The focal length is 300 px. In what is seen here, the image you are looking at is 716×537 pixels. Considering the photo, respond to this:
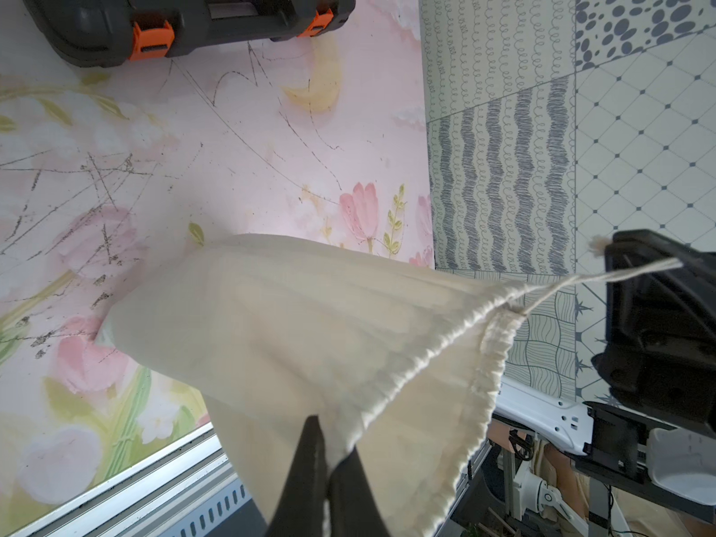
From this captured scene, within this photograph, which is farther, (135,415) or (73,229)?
(135,415)

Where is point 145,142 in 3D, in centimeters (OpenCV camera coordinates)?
(-22.6, -12.5, 29.4)

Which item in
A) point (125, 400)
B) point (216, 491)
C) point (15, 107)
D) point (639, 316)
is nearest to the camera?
point (639, 316)

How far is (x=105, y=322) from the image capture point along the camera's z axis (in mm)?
269

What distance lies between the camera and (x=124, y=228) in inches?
11.19

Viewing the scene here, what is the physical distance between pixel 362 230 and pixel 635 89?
49.6cm

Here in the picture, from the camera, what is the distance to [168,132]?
1.017 feet

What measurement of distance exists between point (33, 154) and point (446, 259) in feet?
2.610

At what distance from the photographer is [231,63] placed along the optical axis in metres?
0.359

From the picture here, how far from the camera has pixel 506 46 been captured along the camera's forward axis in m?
0.647

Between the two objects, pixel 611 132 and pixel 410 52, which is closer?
pixel 611 132

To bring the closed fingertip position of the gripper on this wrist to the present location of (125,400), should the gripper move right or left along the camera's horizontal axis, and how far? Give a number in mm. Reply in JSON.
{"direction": "left", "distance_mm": 234}

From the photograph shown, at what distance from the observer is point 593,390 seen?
0.681 meters

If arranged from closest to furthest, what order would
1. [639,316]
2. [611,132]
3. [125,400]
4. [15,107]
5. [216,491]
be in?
[639,316], [15,107], [125,400], [216,491], [611,132]

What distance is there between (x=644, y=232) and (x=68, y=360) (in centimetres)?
43.5

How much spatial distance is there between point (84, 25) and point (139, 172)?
0.121m

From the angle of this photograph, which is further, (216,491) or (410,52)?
(410,52)

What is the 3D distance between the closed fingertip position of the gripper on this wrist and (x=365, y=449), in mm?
59

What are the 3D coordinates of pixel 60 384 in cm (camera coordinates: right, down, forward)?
(-27.7, 10.2, 25.3)

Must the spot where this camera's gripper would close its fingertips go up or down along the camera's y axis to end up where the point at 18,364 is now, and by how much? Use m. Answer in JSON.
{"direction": "down", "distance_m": 0.030}

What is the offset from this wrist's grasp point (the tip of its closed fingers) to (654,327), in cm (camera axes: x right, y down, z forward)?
(18.0, -1.7, 9.8)

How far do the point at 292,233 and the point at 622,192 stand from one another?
584 millimetres

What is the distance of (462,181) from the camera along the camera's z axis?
76.3cm

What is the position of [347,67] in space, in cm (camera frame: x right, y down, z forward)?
(-2.1, -32.4, 51.2)

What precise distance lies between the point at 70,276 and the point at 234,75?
283 mm

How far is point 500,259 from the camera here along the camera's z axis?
74.4cm

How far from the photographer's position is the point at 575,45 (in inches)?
22.88
